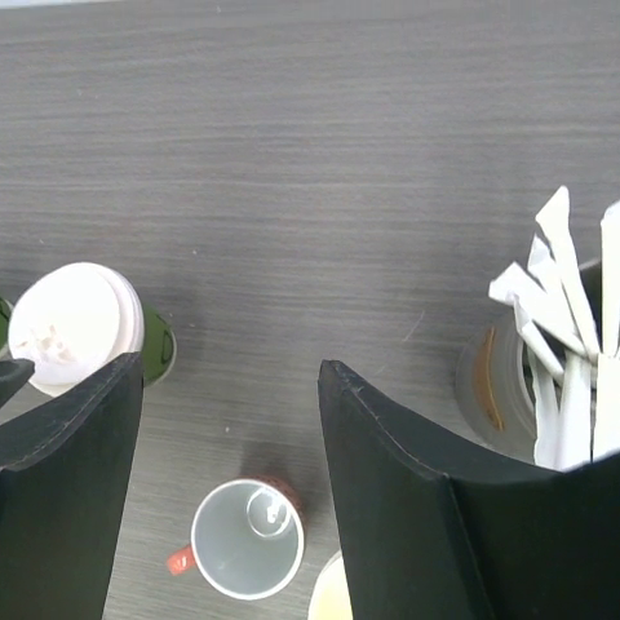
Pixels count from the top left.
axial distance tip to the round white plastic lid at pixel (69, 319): 11.9 cm
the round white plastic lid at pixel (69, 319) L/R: Left
